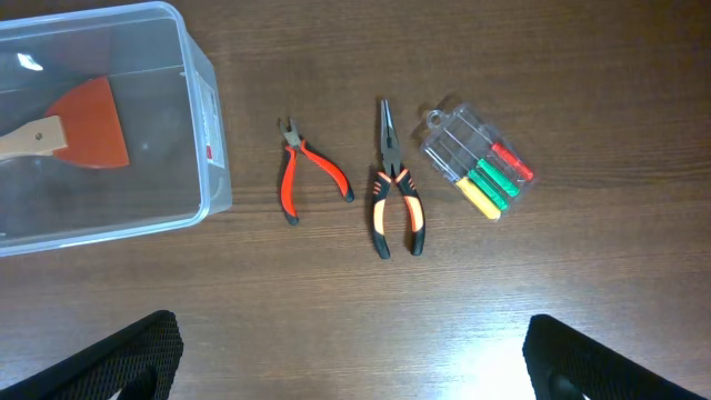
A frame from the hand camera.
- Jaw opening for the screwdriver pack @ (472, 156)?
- approximately 7.6 centimetres
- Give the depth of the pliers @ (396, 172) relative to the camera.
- approximately 38.3 centimetres
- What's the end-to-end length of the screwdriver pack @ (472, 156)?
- approximately 13.5 centimetres
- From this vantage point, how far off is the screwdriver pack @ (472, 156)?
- approximately 38.8 centimetres
